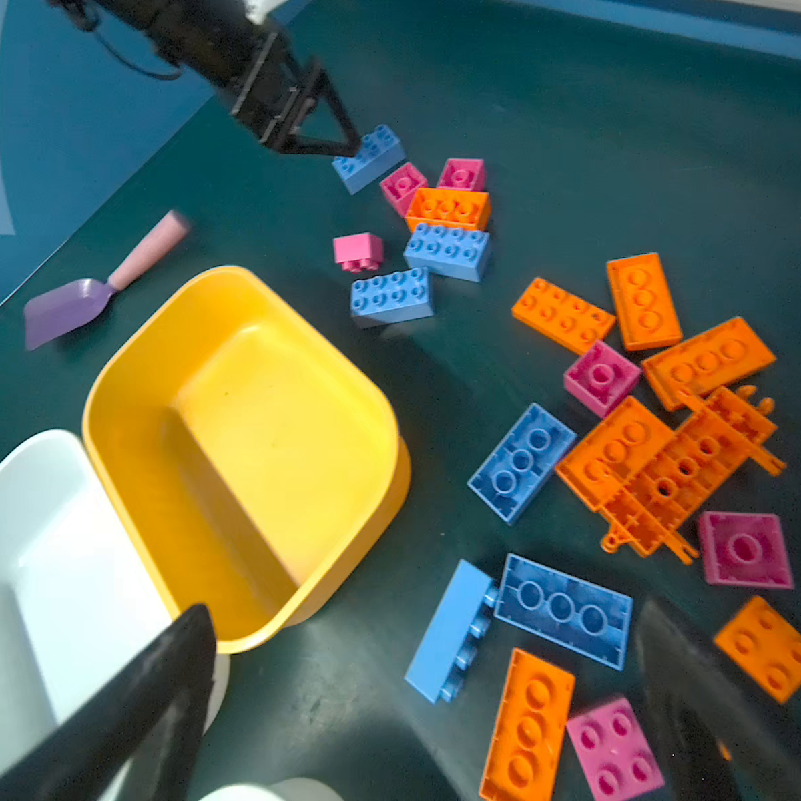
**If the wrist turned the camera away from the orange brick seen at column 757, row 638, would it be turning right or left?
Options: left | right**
left

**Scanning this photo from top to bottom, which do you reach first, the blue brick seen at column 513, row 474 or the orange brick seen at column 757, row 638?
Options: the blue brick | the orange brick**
the blue brick

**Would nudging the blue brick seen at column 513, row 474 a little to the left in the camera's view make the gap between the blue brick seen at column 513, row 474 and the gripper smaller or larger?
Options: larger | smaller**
smaller

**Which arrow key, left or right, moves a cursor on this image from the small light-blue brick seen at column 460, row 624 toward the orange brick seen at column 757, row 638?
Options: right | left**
right

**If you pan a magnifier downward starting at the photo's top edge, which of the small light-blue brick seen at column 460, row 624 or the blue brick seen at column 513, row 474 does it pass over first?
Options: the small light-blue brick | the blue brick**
the blue brick

